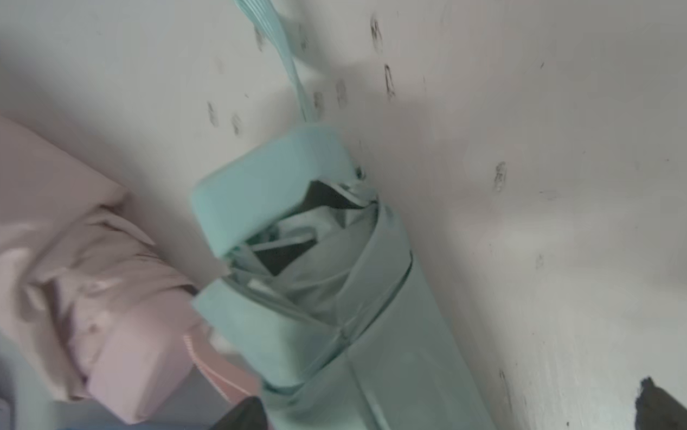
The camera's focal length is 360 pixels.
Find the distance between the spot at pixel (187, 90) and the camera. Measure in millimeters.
The spot at pixel (187, 90) sits 179 mm from the camera.

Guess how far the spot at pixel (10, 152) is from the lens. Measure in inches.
The distance between the lens and the spot at pixel (10, 152) is 7.3 in.

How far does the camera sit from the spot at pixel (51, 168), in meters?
The range from the camera to the spot at pixel (51, 168) is 0.185 m.

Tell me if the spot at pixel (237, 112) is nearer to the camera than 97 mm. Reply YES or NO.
NO.

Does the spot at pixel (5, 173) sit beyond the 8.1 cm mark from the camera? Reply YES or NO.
YES.

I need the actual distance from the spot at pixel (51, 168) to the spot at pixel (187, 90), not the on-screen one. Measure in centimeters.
The actual distance between the spot at pixel (51, 168) and the spot at pixel (187, 90) is close to 6.3 cm.

